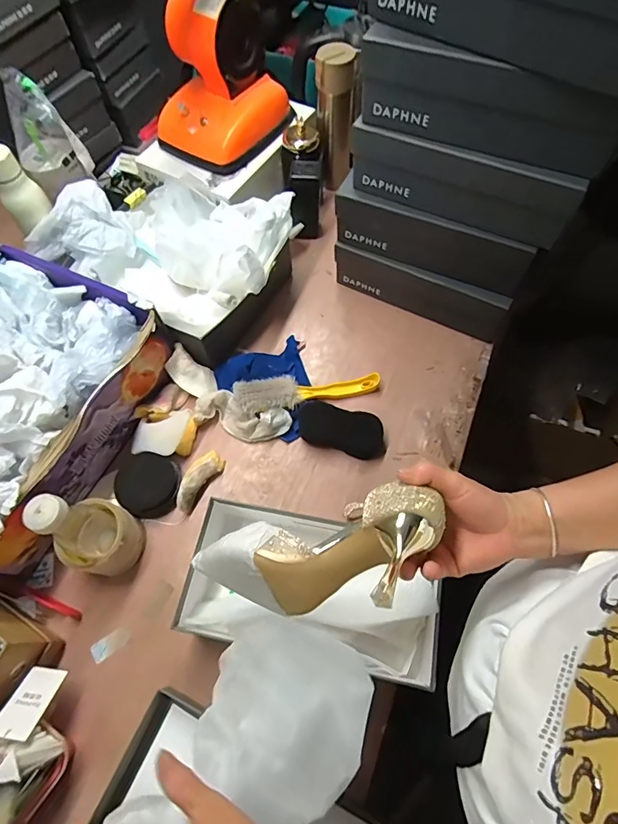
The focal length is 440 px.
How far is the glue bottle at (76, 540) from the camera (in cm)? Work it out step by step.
Opposite edges: (22, 522), (145, 540)
Actual size ≈ 15.6 cm
Apparent size = √((145 - 22)² + (540 - 522)²) = 124 px
Distance from the camera = focal length × actual size / apparent size = 440 × 15.6 / 124 = 55.4 cm
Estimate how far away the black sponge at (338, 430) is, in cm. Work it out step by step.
Opposite edges: (291, 415), (385, 441)
Actual size ≈ 14.8 cm
Apparent size = √((385 - 291)² + (441 - 415)²) = 98 px
Distance from the camera = focal length × actual size / apparent size = 440 × 14.8 / 98 = 66.4 cm
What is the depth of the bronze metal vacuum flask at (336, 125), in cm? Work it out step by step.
Opposite edges: (336, 41), (336, 190)
Actual size ≈ 27.9 cm
Apparent size = 190 - 41 = 149 px
Distance from the camera = focal length × actual size / apparent size = 440 × 27.9 / 149 = 82.4 cm
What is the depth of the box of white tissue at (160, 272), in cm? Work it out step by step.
Opposite edges: (27, 251), (290, 252)
Actual size ≈ 45.4 cm
Apparent size = √((290 - 27)² + (252 - 251)²) = 263 px
Distance from the camera = focal length × actual size / apparent size = 440 × 45.4 / 263 = 76.0 cm
